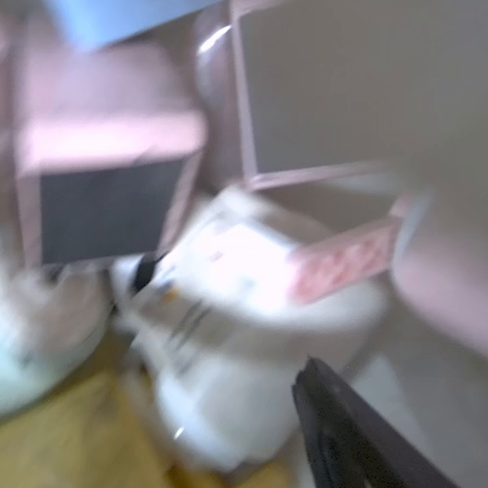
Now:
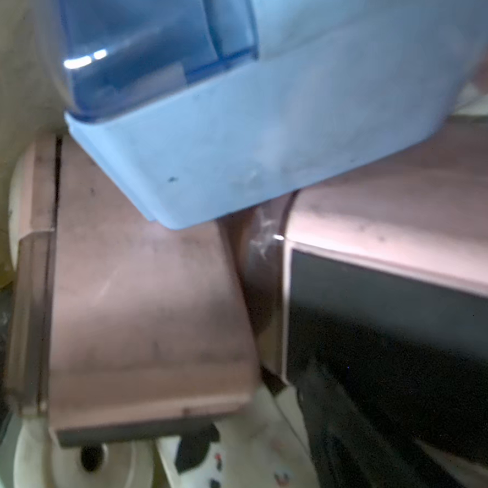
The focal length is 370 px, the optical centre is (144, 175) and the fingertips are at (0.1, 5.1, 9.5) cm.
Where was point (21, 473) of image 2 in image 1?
out of view
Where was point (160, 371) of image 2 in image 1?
[121, 119]
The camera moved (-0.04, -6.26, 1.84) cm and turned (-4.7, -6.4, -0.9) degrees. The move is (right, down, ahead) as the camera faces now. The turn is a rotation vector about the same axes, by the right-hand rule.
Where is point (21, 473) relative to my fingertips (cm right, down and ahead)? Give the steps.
Match in image 1: out of view, so can't triangulate
Depth by eye ≈ 10.6 cm
Right of the camera ≈ -3.5 cm
Down from the camera ≈ 8.0 cm
From the fingertips = (right, down, depth) - fingertips = (-3.5, 8.0, 10.6) - (0.1, 5.1, 9.5) = (-3.6, 2.9, 1.1) cm
Between the fingers? no
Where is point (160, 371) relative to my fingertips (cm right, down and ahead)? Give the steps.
Match in image 1: (121, 119)
Lens distortion: small
Corrected for the turn = (121, 119) rotated by (4.7, 6.4, 0.9) degrees = (163, 87)
Shift in y = 87 - 371 = -284 px
Pixels from centre = 87 - 175 = -88 px
Depth = (focal length * move down - pixels from centre * move ahead) / shift = (370 * (-6.26) - (-88) * 1.84) / (-284) = (-2316.2 - (-161.92)) / (-284) = -2154.28 / (-284) = 7.6 cm
Right of the camera ≈ 0.3 cm
Down from the camera ≈ 3.8 cm
From the fingertips = (right, down, depth) - fingertips = (0.3, 3.8, 7.6) - (0.1, 5.1, 9.5) = (0.2, -1.3, -1.9) cm
Between the fingers? no
